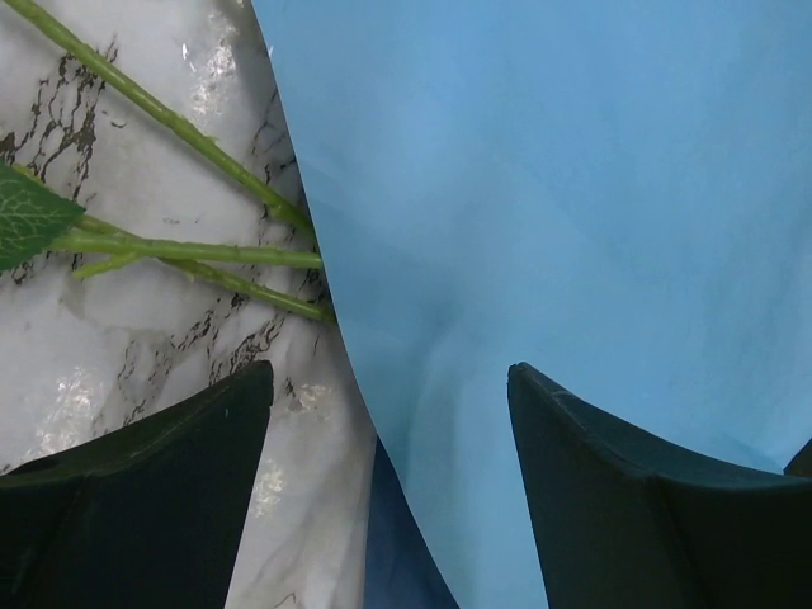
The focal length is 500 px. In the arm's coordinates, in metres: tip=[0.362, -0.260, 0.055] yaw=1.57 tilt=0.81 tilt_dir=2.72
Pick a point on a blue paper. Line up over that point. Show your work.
Blue paper: at (562, 187)
Going straight down, the gripper lands at: (364, 356)
Offset right in the image ~ 0.084 m
Offset up in the image ~ 0.059 m
Image right, in the arm's axes = (cos(yaw), sin(yaw)) = (cos(1.57), sin(1.57)) = (0.001, 1.000)
Image up, in the arm's axes = (-sin(yaw), cos(yaw)) = (-1.000, 0.001)
Move = offset right * image right + offset up * image up = 0.084 * (0.001, 1.000) + 0.059 * (-1.000, 0.001) = (-0.059, 0.084) m
Goal = tip + move = (0.362, -0.260) + (-0.059, 0.084) = (0.303, -0.176) m
Length of the move = sqrt((-0.059)**2 + 0.084**2) = 0.103 m
Lined up before moving (within 0.02 m)? 0.103 >= 0.02, so no
